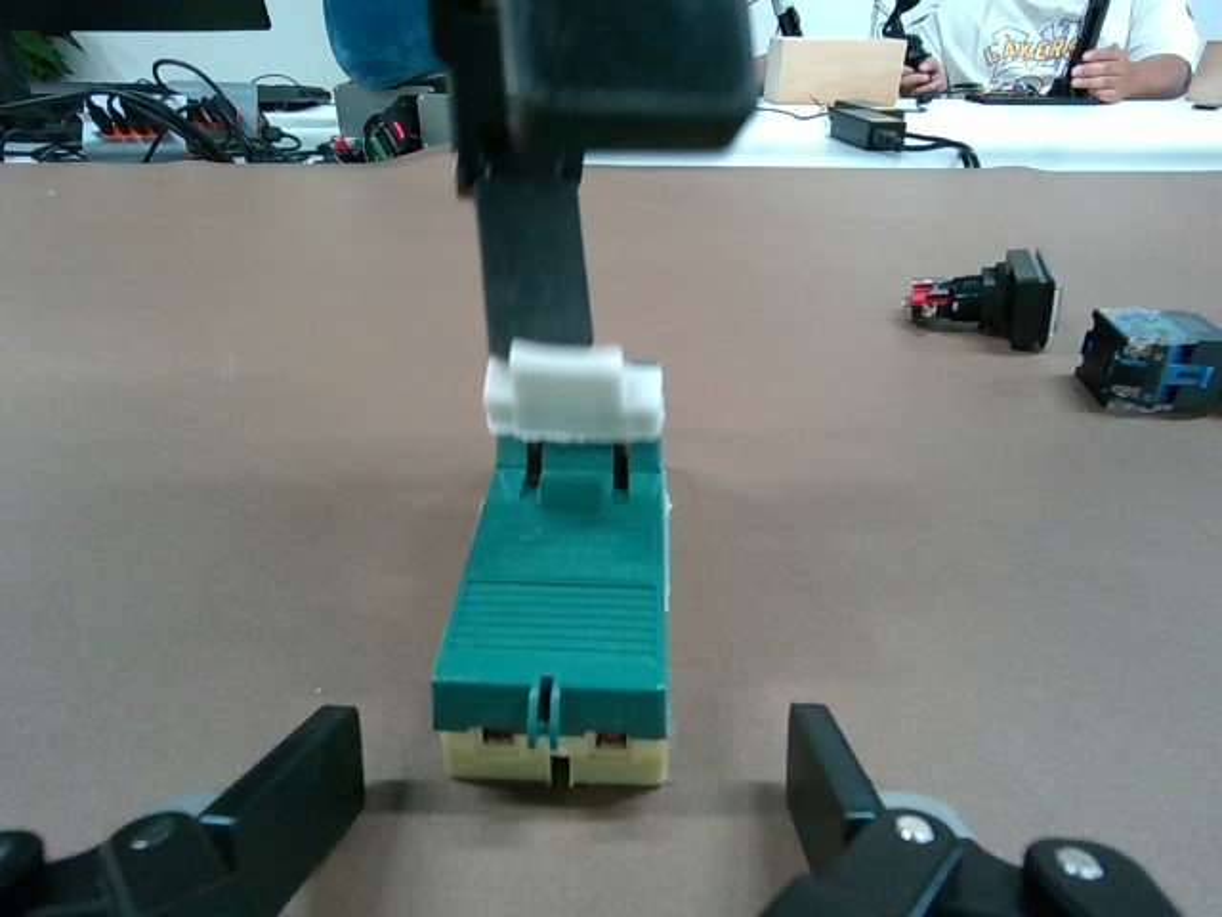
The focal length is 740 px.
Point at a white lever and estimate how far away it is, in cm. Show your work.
Position in the image: (571, 390)
Endpoints: (483, 389), (663, 399)
Size in the image = √((663 − 483)² + (399 − 389)²) = 180 px
Physical size ≈ 4.2 cm
Distance from the camera = focal length × physical size ÷ size in the image = 740 × 4.2 ÷ 180 = 17.3 cm
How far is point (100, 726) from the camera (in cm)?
15.7
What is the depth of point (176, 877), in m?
0.10
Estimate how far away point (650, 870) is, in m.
0.13
